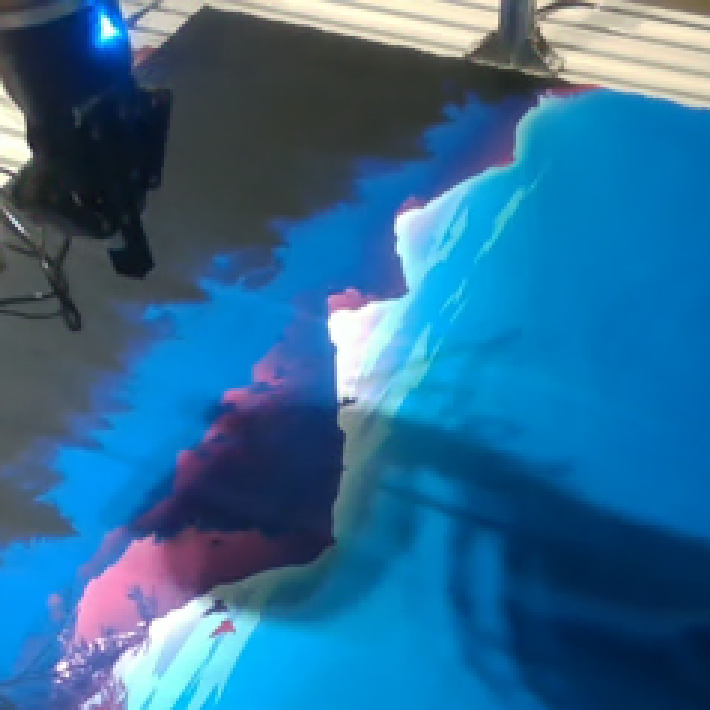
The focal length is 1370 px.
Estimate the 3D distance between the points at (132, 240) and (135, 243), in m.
0.004
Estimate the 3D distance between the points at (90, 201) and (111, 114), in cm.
5.5
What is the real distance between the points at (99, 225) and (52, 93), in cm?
8.5
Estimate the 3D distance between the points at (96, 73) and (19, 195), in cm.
7.9
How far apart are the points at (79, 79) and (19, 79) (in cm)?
3.2
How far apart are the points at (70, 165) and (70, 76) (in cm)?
5.5
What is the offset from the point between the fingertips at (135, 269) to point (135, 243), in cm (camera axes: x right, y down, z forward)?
0.3, -1.1, -2.4
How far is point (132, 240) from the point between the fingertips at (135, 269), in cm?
2.9
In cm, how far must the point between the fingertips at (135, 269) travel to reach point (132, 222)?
3.4
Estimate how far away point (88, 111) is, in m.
0.759
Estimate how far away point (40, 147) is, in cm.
75.1
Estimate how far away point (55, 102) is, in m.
0.729
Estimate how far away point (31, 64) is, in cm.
71.4
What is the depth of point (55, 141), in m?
0.744
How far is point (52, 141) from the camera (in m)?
0.743
